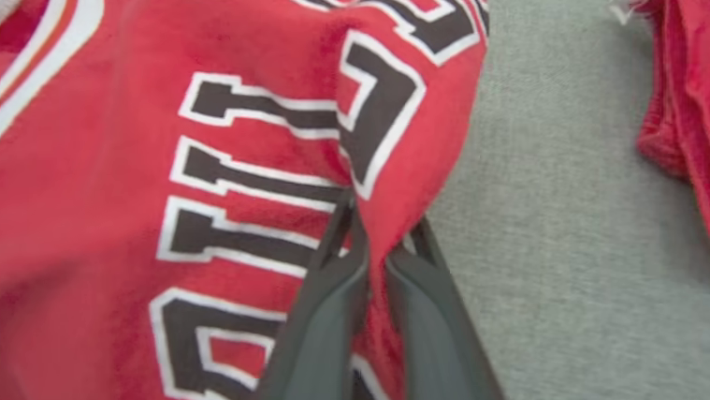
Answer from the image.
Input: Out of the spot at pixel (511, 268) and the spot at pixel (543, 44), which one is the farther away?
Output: the spot at pixel (543, 44)
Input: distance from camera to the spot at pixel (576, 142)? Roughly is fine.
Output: 177 mm
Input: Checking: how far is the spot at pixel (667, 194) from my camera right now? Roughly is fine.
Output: 164 mm
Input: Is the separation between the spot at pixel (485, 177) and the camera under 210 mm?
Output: yes
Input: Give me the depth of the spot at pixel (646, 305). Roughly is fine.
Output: 143 mm
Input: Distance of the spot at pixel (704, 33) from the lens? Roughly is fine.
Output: 156 mm
